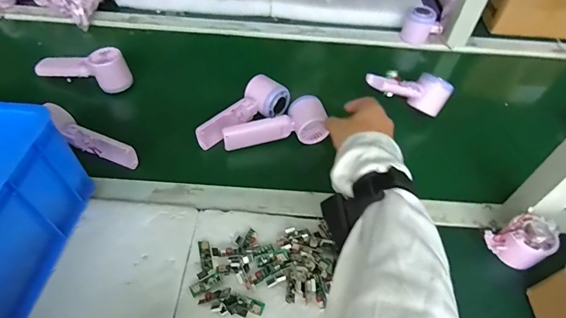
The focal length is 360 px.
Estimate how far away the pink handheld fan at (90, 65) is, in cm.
61.5
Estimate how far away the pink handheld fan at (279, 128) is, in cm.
55.7
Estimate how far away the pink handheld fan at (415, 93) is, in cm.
57.8
